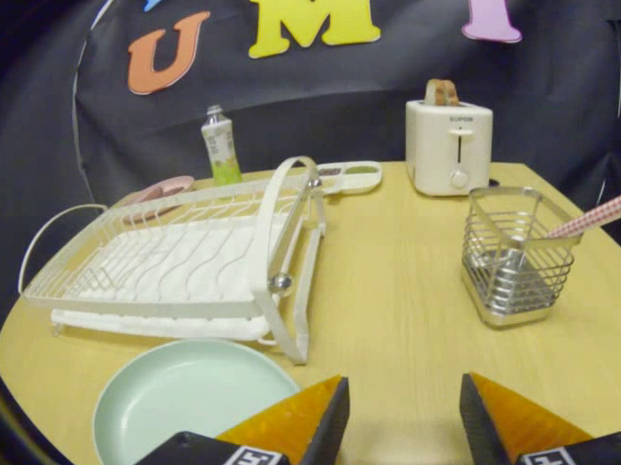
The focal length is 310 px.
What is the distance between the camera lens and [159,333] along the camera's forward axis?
0.843 ft

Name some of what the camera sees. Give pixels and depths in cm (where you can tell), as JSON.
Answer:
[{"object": "wire basket", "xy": [517, 259]}, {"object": "spoon", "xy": [596, 217], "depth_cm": 12.8}, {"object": "pale green plate", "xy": [184, 396], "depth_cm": 20.1}, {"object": "dish rack", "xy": [173, 264], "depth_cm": 40.3}]

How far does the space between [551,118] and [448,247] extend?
64.7 centimetres

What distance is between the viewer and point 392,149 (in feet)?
2.466

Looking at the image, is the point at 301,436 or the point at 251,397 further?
the point at 251,397

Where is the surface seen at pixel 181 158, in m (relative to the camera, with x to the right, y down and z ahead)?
(-0.422, -0.264, 0.869)

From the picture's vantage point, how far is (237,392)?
0.660ft

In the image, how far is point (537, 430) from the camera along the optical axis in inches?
2.32

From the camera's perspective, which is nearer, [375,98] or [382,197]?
[382,197]

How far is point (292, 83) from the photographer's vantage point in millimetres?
721

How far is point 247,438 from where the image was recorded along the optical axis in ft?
0.271

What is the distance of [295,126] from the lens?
2.552 feet

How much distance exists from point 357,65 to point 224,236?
57.9cm

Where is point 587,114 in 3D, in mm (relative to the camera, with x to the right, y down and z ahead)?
(722, -433, 531)

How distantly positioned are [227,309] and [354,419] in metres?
0.120

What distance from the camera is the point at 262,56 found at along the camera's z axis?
2.275 feet

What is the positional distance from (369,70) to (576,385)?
0.812 m

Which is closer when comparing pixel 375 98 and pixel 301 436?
pixel 301 436
